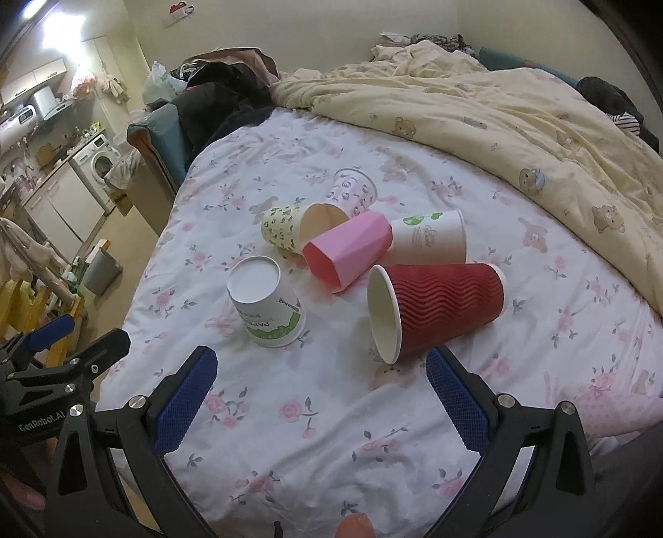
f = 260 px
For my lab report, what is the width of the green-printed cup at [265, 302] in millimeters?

56

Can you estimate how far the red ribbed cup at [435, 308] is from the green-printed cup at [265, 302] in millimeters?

141

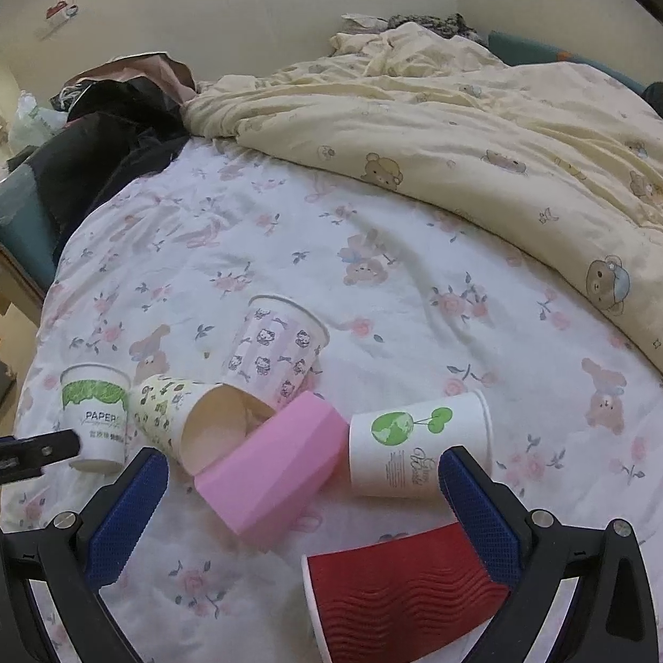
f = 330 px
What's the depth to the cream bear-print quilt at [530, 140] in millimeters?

299

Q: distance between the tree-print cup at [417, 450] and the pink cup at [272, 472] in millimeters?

82

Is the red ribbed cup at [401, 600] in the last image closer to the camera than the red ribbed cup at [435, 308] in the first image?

yes

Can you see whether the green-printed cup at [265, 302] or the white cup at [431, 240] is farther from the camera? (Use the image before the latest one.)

white cup

